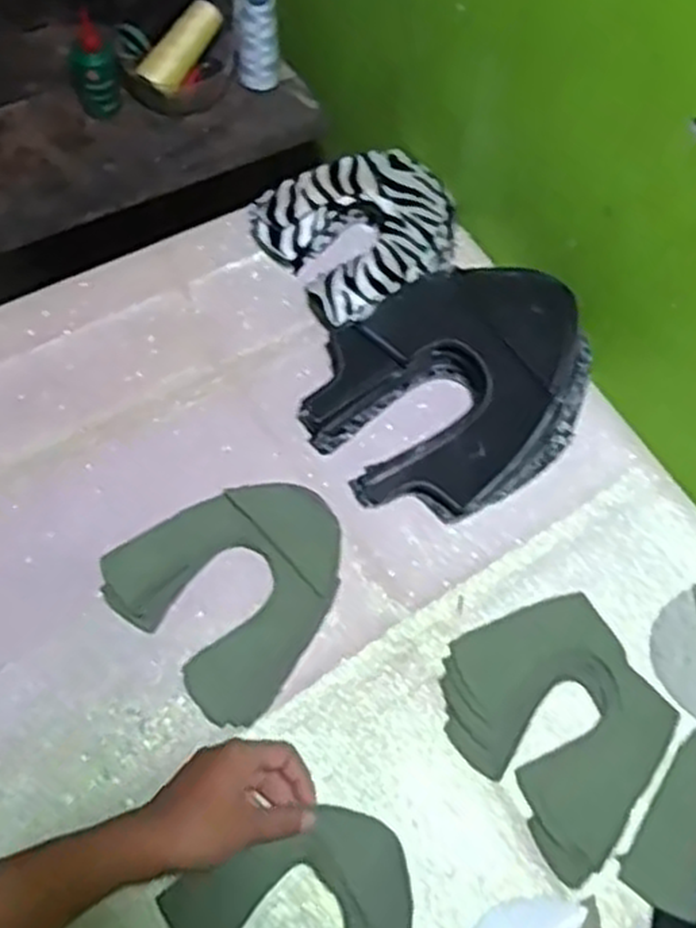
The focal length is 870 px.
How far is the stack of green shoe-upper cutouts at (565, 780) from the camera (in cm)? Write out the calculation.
Edges: (453, 642), (616, 845)
Real span: about 19.3 cm
Apparent span = sqrt((616 - 453)^2 + (845 - 642)^2) = 260 px
Distance from the camera = focal length * real span / apparent span = 870 * 19.3 / 260 = 64.6 cm
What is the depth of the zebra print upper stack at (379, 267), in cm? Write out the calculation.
Edges: (276, 263), (431, 171)
Real span: about 17.1 cm
Apparent span = sqrt((431 - 276)^2 + (263 - 171)^2) = 180 px
Distance from the camera = focal length * real span / apparent span = 870 * 17.1 / 180 = 82.7 cm
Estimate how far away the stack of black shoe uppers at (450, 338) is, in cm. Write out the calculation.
Edges: (303, 400), (583, 400)
Real span: about 23.7 cm
Apparent span = 583 - 303 = 280 px
Distance from the camera = focal length * real span / apparent span = 870 * 23.7 / 280 = 73.6 cm
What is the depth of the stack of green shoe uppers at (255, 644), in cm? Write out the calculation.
Edges: (142, 631), (307, 488)
Real span: about 16.7 cm
Apparent span = sqrt((307 - 142)^2 + (631 - 488)^2) = 218 px
Distance from the camera = focal length * real span / apparent span = 870 * 16.7 / 218 = 66.6 cm
